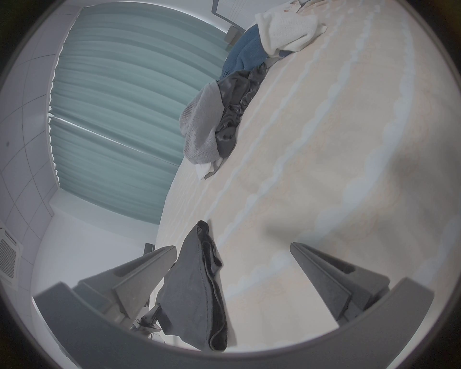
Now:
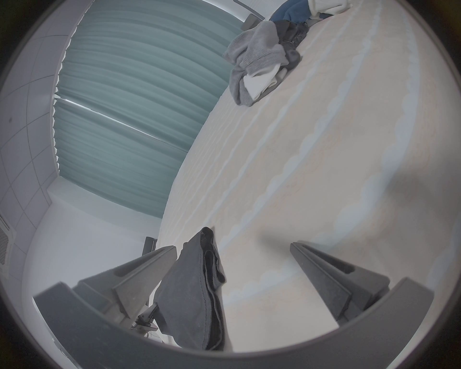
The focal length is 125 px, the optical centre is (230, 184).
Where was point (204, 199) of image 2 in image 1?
[176, 243]
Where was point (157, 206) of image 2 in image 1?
[154, 214]
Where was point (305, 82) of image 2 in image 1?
[221, 194]
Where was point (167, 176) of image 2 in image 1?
[162, 188]
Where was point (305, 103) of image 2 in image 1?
[213, 221]
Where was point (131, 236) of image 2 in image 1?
[131, 243]
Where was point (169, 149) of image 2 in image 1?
[161, 163]
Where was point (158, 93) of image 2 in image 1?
[147, 113]
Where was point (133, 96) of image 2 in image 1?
[124, 115]
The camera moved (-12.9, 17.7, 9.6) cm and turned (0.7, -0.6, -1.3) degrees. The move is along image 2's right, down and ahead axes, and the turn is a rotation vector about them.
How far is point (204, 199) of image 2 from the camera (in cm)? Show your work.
Same point in image 1: (176, 243)
Lens distortion: too large to triangulate
Depth by eye: about 30.6 cm
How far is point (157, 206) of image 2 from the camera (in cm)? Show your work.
Same point in image 1: (154, 214)
Lens distortion: too large to triangulate
Depth by eye: about 211.5 cm
